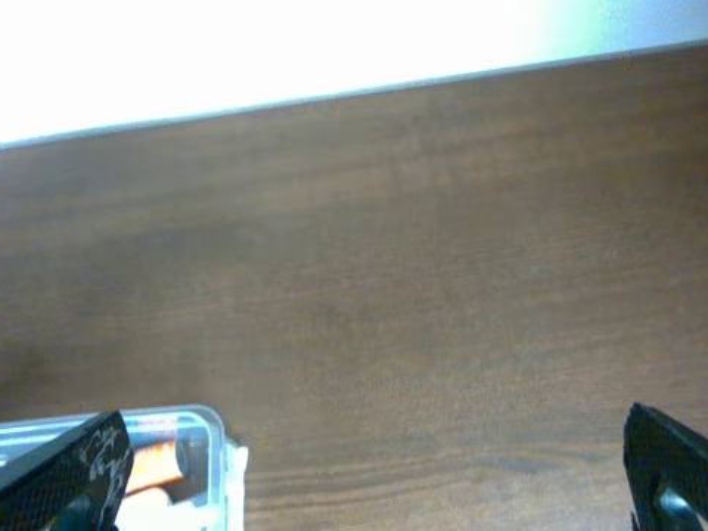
The camera sees point (303,89) at a depth of 54.4 cm.
From the look of it, point (0,506) is 6.2 cm from the camera.
The vector from point (185,440) to point (297,372) has a length of 10.2 cm.
From the viewpoint, point (570,53) is farther than point (297,372) by approximately 14.4 cm.
